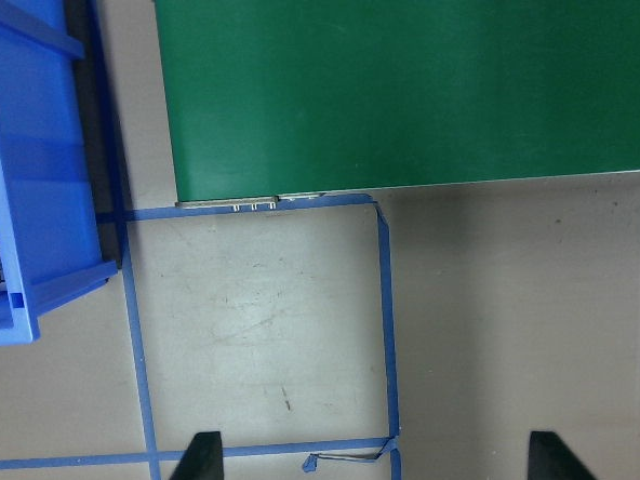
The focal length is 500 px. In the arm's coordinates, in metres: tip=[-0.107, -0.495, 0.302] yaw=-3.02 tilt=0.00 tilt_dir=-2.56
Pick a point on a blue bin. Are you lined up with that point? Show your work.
Blue bin: at (43, 218)
Spot straight below the gripper: (356, 285)
Offset right in the image ≈ -0.232 m
Offset up in the image ≈ 0.070 m
Image right, in the arm's axes = (cos(yaw), sin(yaw)) = (cos(-3.02), sin(-3.02)) = (-0.993, -0.121)
Image up, in the arm's axes = (-sin(yaw), cos(yaw)) = (0.121, -0.993)
Move = offset right * image right + offset up * image up = -0.232 * (-0.993, -0.121) + 0.070 * (0.121, -0.993) = (0.239, -0.041) m
New position = tip + move = (-0.107, -0.495) + (0.239, -0.041) = (0.132, -0.536) m
Distance to move = sqrt(0.239^2 + (-0.041)^2) = 0.242 m
Lined up (within 0.02 m)? 0.242 >= 0.02, so no
